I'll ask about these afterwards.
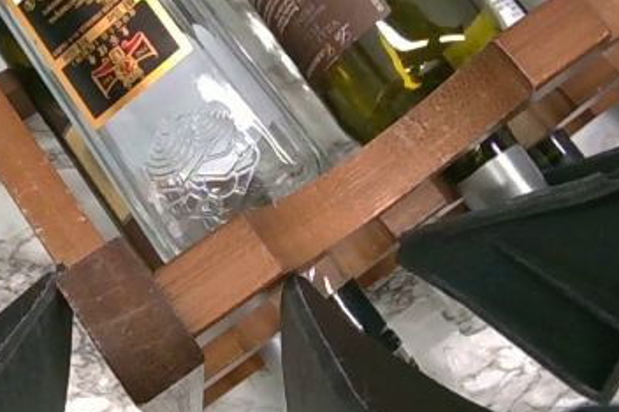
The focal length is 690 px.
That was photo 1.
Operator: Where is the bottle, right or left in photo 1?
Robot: Left.
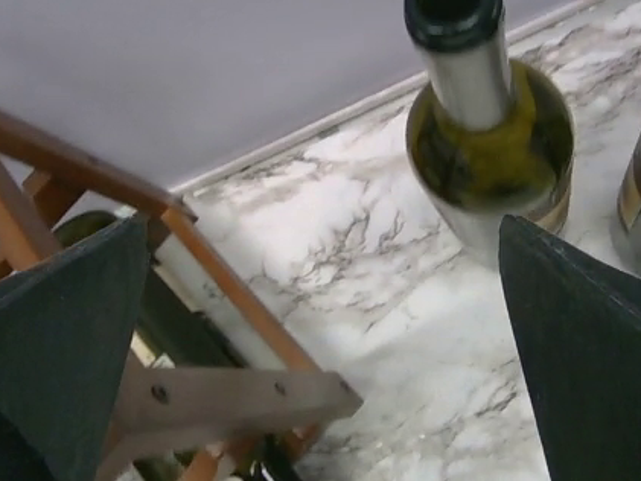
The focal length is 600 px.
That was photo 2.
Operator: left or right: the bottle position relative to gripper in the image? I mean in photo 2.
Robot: Right.
